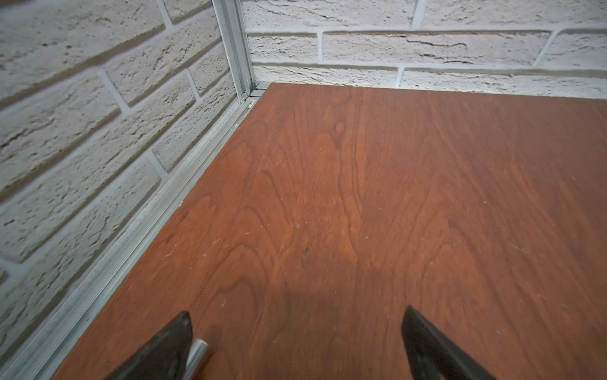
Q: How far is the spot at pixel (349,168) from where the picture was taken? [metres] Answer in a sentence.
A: Along the camera's viewing axis, the spot at pixel (349,168) is 0.240 m out.
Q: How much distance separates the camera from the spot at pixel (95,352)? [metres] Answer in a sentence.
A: From the lens, the spot at pixel (95,352) is about 0.151 m away.
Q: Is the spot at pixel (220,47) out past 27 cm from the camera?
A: Yes.
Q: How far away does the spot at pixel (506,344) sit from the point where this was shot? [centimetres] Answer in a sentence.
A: In this image, the depth of the spot at pixel (506,344) is roughly 13.2 cm.
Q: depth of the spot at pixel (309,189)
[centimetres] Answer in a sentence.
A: The spot at pixel (309,189) appears at a camera distance of 22.6 cm.
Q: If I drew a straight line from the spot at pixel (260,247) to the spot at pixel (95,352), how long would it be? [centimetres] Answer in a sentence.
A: The distance separating the spot at pixel (260,247) and the spot at pixel (95,352) is roughly 13.2 cm.
